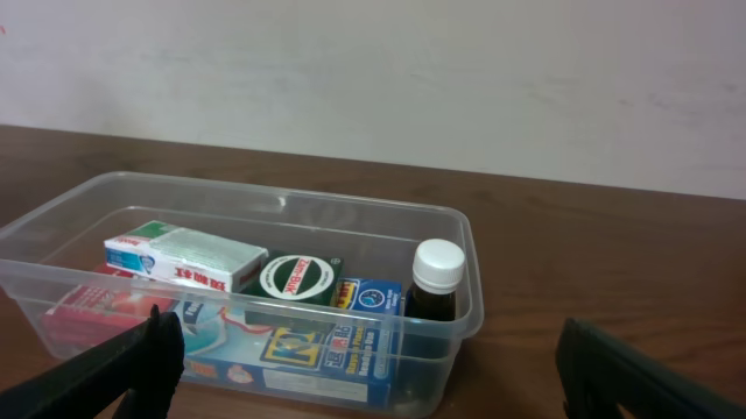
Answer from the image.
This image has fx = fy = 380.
The white cap less wide than 2.1 inches?
1) Yes 2) No
1)
